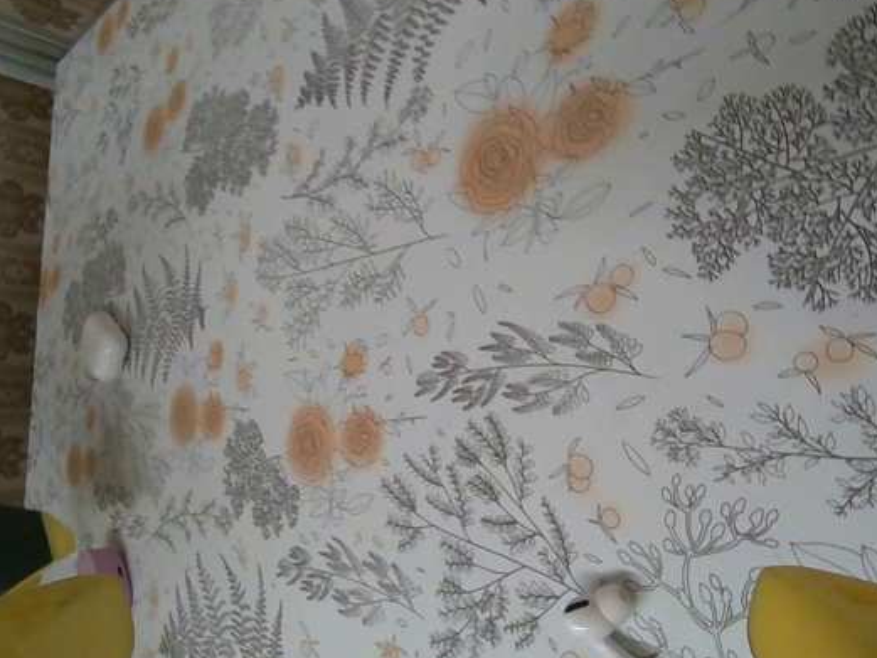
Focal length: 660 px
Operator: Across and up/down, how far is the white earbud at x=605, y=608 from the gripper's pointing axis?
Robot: right: 5.6cm, then down: 9.4cm
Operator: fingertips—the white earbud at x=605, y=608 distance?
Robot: 14.0cm
